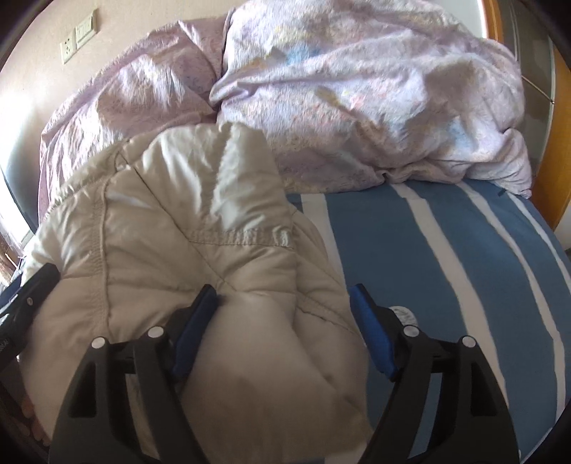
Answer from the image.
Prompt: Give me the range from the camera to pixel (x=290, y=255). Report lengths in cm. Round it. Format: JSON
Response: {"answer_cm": 13}

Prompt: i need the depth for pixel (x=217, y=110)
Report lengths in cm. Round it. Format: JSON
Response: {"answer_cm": 28}

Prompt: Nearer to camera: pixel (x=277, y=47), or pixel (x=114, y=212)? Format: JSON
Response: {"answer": "pixel (x=114, y=212)"}

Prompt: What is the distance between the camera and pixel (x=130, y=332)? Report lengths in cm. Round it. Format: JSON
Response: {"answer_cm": 8}

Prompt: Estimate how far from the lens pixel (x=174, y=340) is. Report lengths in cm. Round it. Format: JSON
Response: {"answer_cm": 7}

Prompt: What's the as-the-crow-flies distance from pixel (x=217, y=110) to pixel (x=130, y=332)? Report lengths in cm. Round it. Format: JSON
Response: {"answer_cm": 30}

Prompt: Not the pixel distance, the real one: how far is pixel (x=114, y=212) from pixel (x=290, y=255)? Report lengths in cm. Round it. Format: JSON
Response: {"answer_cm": 12}

